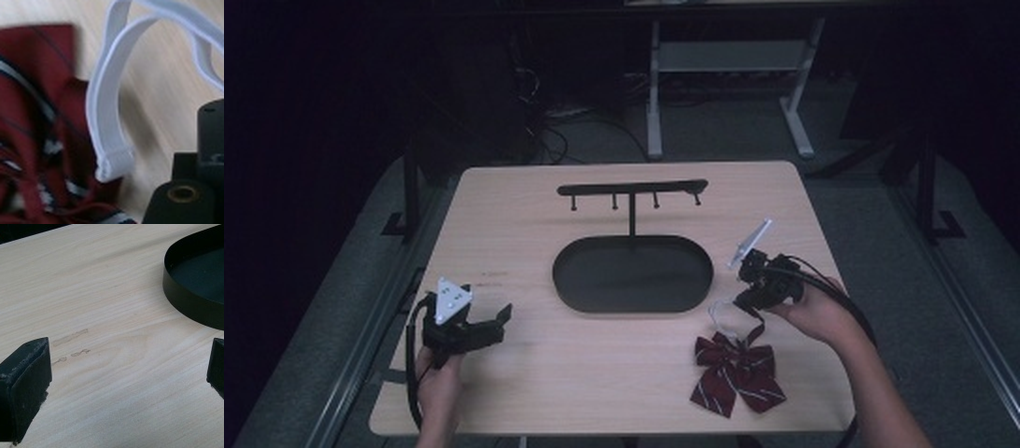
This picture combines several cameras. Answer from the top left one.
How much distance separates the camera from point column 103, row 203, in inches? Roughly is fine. 6
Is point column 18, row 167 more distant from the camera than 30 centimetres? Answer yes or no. no
